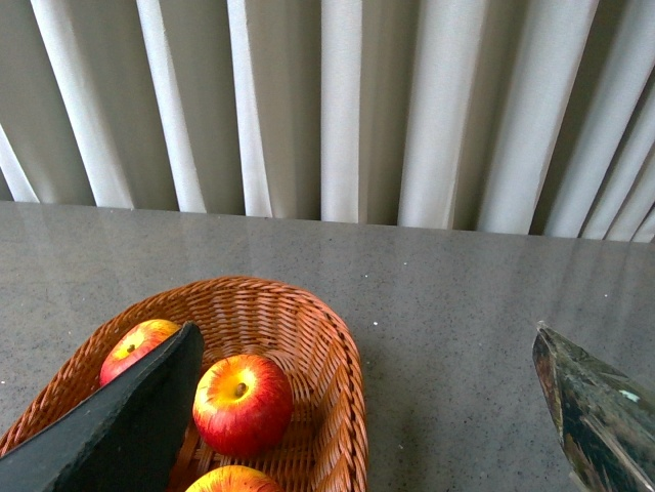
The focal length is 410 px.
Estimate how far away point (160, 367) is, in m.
0.080
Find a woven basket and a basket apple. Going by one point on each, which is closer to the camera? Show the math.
Woven basket: at (244, 315), depth ≈ 41.5 cm
Basket apple: at (244, 397), depth ≈ 28.0 cm
Compare the depths: 28.0 < 41.5
Closer to the camera: basket apple
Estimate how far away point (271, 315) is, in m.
0.408
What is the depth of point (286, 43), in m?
0.555
